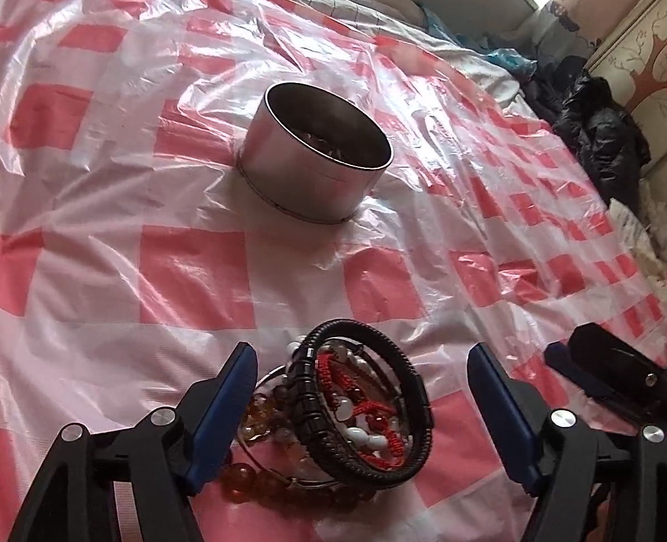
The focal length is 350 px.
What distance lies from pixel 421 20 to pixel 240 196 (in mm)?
1008

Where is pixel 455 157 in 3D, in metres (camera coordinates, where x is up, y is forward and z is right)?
(0.136, 0.381, 0.145)

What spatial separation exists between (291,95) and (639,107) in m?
1.797

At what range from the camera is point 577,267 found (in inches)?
15.25

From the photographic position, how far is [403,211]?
10.42 inches

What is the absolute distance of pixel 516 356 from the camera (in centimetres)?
22.8

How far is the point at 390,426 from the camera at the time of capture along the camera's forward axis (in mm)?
144

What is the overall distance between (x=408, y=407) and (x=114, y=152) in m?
0.213

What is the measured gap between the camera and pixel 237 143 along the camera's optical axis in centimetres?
22.4

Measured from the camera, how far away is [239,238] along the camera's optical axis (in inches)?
7.21

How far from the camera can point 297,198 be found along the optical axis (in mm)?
204

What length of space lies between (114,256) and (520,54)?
53.75 inches

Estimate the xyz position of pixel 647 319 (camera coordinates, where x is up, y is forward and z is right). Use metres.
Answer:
(-0.100, 0.445, 0.584)

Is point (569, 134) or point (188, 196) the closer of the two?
point (188, 196)

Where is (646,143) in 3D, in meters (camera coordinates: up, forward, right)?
(0.485, 0.850, 1.197)

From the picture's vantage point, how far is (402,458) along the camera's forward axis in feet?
0.434

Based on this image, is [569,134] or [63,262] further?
[569,134]

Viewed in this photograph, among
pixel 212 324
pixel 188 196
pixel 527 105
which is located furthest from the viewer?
pixel 527 105

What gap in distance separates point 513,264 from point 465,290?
13.3 cm

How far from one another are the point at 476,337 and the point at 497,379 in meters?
0.144

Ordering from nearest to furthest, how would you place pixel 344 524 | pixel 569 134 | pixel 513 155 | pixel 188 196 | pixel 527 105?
pixel 344 524 → pixel 188 196 → pixel 513 155 → pixel 569 134 → pixel 527 105

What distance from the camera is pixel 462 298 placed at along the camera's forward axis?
9.44 inches
